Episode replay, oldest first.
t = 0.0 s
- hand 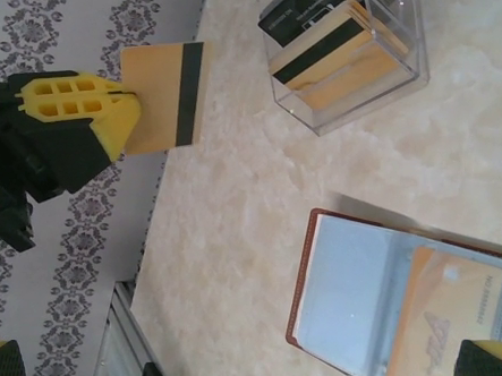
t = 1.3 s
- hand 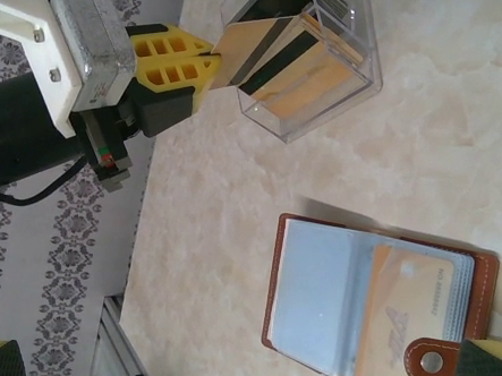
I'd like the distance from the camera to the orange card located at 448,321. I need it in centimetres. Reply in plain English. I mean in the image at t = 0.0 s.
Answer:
Roughly 23.7 centimeters.
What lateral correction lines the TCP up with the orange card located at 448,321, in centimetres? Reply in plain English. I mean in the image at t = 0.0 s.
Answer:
Maybe 11.2 centimeters right.
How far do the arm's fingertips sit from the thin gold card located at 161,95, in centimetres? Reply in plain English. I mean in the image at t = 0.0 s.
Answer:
The thin gold card located at 161,95 is 21.1 centimeters away.
